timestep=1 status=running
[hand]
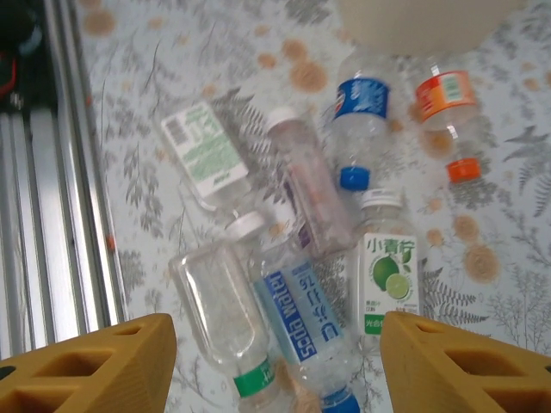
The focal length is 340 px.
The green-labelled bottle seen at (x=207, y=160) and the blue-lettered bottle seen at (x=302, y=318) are 17.3 centimetres apart.
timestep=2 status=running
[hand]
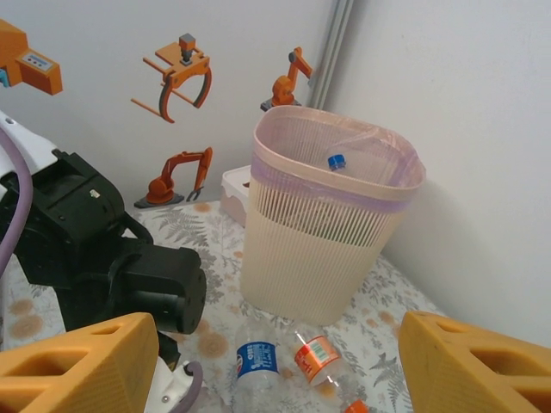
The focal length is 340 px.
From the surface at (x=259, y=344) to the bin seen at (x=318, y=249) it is 15.7 centimetres.
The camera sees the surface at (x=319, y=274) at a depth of 52.5 centimetres.
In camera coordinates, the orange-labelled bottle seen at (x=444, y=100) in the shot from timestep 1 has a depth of 35.5 centimetres.
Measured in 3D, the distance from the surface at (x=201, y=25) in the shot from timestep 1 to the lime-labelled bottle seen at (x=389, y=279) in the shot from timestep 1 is 37.3 centimetres.
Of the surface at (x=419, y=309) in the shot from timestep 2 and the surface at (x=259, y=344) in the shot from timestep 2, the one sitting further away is the surface at (x=419, y=309) in the shot from timestep 2.
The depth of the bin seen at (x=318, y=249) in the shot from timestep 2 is 49.7 centimetres.
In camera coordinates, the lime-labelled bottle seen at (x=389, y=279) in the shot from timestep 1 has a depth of 31.6 centimetres.
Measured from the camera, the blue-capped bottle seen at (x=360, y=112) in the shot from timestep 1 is 34.4 centimetres away.
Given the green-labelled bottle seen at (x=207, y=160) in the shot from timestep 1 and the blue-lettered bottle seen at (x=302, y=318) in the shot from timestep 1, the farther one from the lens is the green-labelled bottle.
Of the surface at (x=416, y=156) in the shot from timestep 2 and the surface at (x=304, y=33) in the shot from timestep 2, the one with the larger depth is the surface at (x=304, y=33) in the shot from timestep 2.
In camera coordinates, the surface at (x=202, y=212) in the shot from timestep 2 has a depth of 79.5 centimetres.
